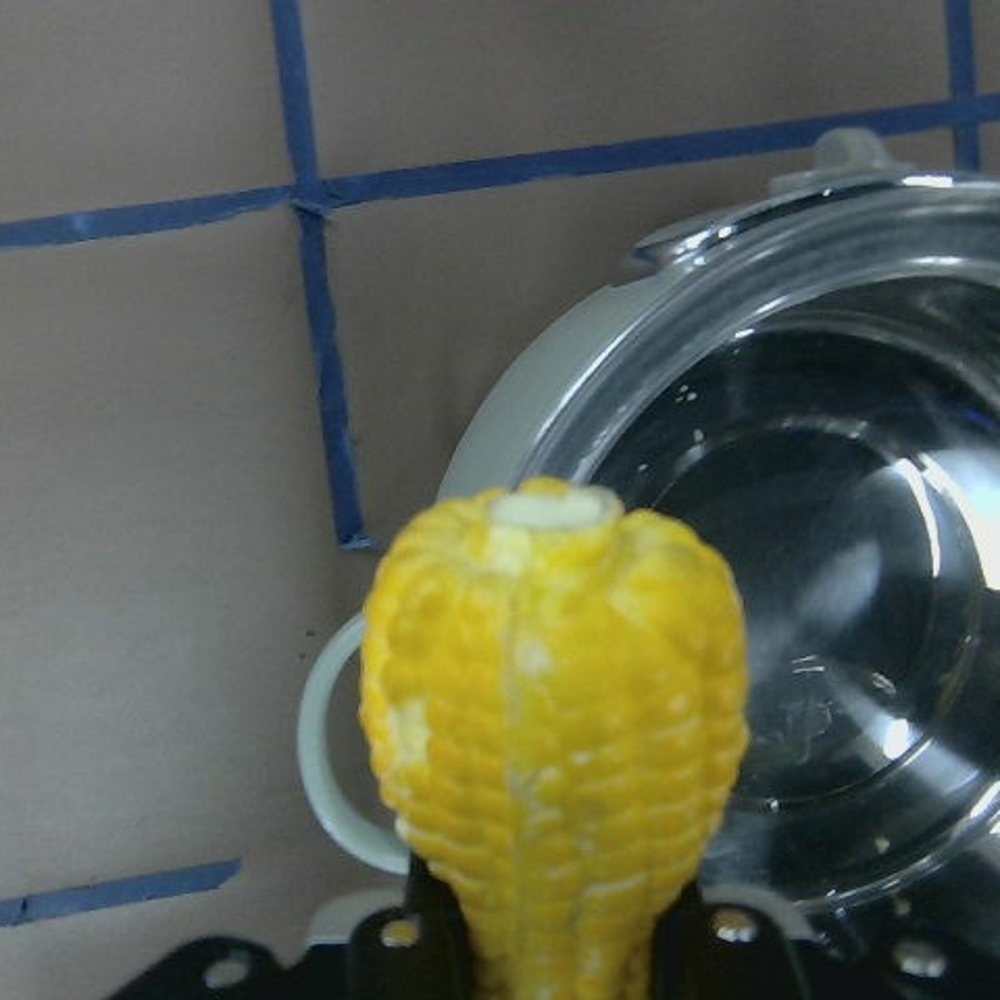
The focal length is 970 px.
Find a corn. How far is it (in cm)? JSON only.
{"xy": [555, 676], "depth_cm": 11.2}
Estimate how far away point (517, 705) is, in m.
0.112
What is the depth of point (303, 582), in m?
0.353
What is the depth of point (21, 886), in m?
0.357
